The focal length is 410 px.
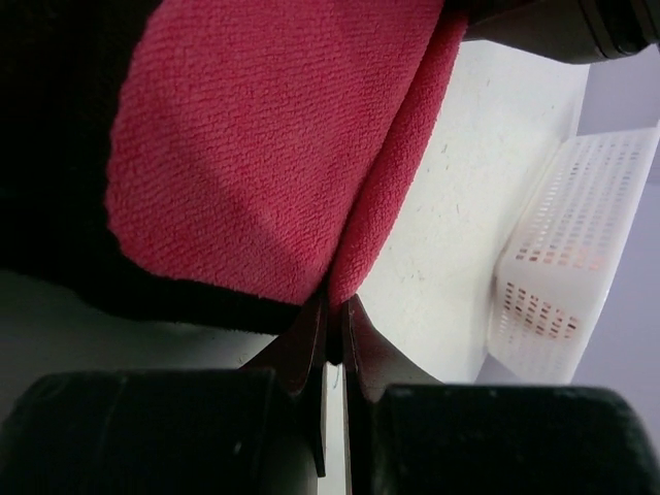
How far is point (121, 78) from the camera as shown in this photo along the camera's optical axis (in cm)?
7.0

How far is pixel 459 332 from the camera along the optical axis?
15.91 inches

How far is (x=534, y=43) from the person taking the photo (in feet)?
0.385

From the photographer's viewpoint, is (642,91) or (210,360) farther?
(642,91)

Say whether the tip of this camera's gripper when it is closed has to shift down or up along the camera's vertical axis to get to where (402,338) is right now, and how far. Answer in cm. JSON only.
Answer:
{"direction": "down", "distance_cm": 3.8}

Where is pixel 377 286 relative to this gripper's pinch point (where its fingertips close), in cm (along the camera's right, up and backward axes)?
(2.2, 0.1, -6.3)

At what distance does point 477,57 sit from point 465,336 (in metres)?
0.293

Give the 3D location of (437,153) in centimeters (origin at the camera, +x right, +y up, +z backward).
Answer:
(5.4, 5.5, -22.2)

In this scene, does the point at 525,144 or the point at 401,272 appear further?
the point at 525,144

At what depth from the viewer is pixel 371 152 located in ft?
0.458

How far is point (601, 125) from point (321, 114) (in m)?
0.731

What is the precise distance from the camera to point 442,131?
21.8cm

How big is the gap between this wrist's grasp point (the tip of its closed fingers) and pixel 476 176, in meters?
0.190

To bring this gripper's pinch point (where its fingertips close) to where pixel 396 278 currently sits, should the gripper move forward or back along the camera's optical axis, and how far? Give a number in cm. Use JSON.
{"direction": "forward", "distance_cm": 8.0}

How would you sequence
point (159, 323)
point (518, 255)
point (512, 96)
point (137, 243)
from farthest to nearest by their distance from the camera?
1. point (518, 255)
2. point (512, 96)
3. point (159, 323)
4. point (137, 243)

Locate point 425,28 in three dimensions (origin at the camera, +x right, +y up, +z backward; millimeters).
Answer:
(29, 76, -135)

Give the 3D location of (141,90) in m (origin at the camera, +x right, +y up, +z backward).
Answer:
(-0.036, 0.030, -0.073)

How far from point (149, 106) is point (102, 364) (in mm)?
62

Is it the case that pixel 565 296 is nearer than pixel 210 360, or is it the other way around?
pixel 210 360

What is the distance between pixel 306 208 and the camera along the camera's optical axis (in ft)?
0.415

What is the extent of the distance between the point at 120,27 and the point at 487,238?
35.9cm

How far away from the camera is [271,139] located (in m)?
0.108

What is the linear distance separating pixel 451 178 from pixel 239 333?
0.172 metres

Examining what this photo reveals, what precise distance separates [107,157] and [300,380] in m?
0.053

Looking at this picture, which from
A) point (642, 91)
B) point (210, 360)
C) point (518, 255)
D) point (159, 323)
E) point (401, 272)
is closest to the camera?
point (159, 323)

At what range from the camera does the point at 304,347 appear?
0.311ft

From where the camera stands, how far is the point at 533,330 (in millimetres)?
446
